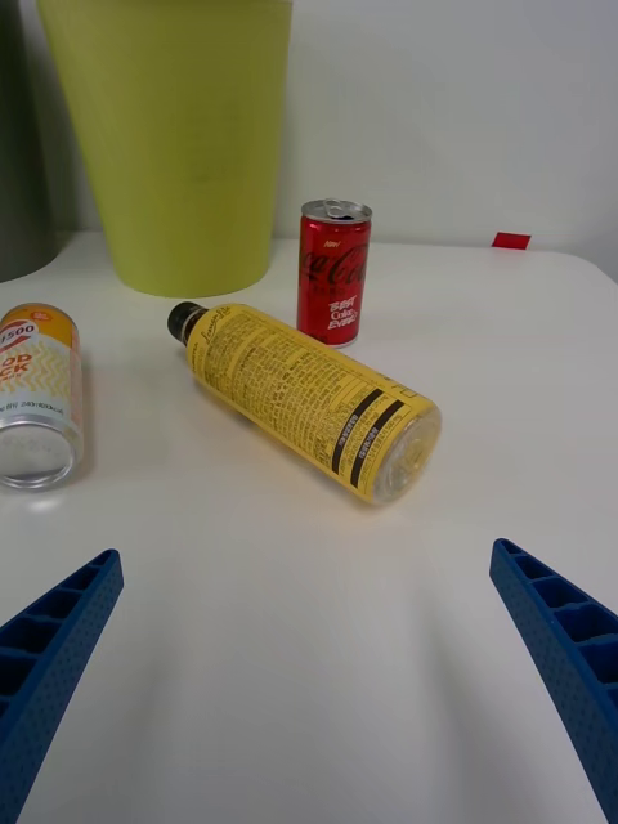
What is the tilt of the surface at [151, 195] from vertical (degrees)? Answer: 5°
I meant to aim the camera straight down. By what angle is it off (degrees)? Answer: 52°
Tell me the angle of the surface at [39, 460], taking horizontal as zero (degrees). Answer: 87°
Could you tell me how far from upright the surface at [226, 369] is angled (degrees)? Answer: 19°
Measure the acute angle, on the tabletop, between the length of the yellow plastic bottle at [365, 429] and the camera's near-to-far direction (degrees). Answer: 53°
